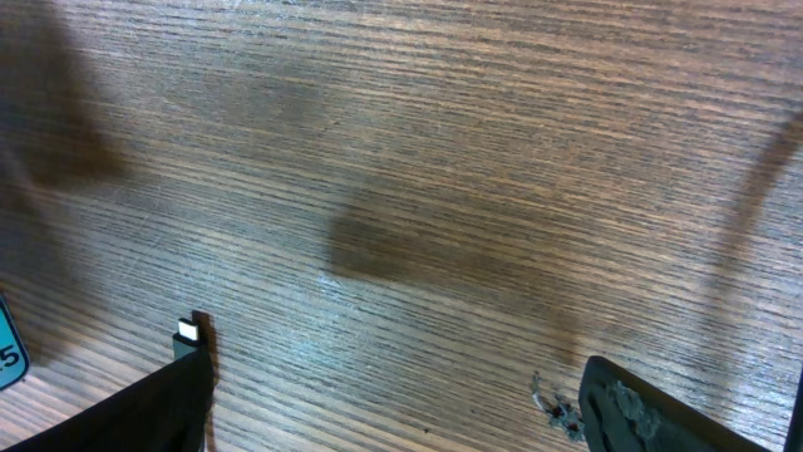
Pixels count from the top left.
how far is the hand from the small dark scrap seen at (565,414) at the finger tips 1.9 in
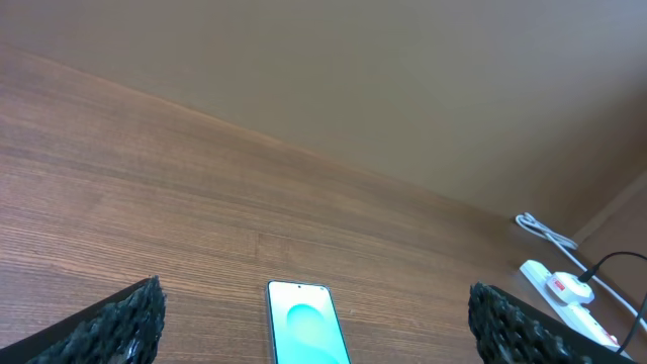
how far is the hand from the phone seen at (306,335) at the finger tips 8.8 in
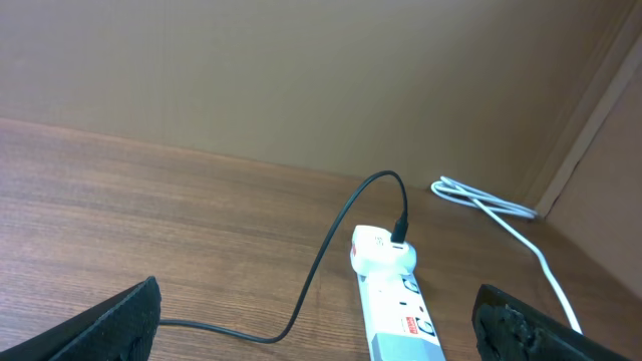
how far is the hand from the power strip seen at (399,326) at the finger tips 9.2 in
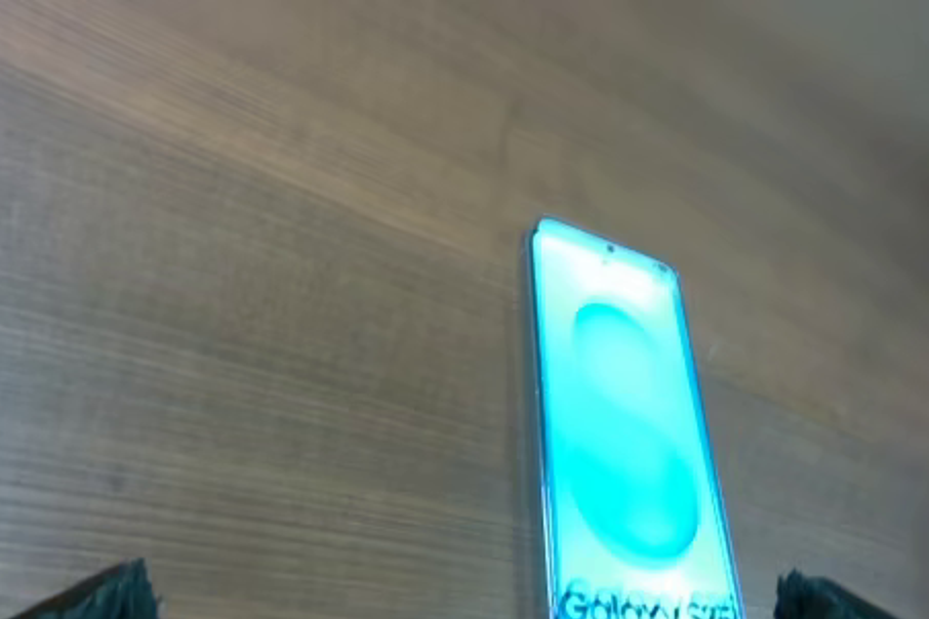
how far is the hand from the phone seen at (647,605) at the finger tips 4.5 in
